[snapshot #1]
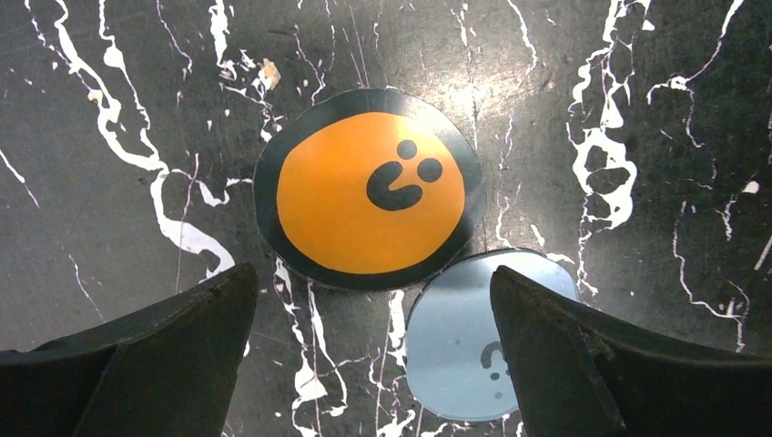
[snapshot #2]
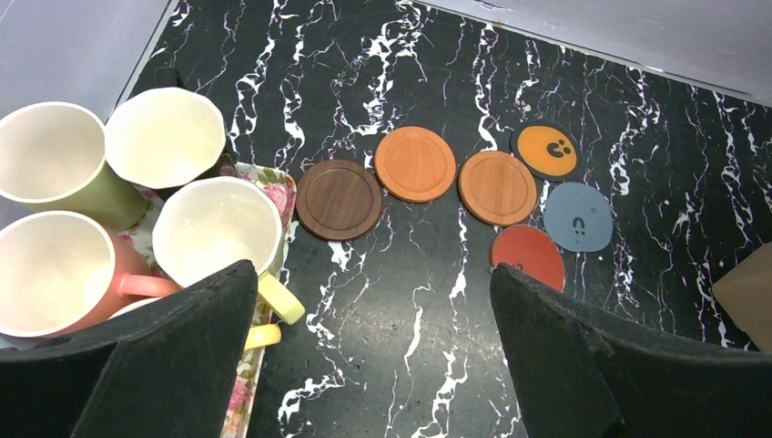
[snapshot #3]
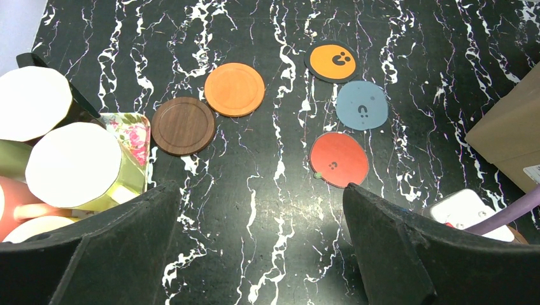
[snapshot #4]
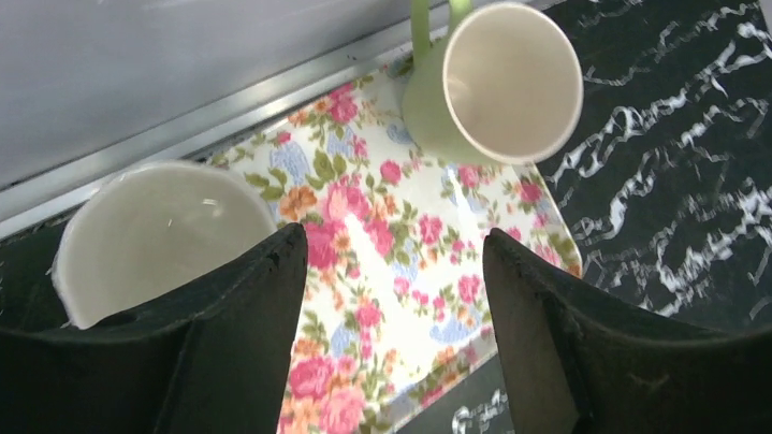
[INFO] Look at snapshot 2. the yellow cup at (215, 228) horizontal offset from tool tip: left by 109 mm
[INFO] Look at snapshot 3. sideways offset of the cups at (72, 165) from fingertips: left by 177 mm
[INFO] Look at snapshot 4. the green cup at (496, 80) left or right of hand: right
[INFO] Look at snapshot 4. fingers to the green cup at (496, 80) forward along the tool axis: 157 mm
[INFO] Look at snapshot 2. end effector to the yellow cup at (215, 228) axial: 86 mm
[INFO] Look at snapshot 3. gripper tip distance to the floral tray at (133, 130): 302 mm
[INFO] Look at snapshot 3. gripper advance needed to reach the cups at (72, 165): 73 mm
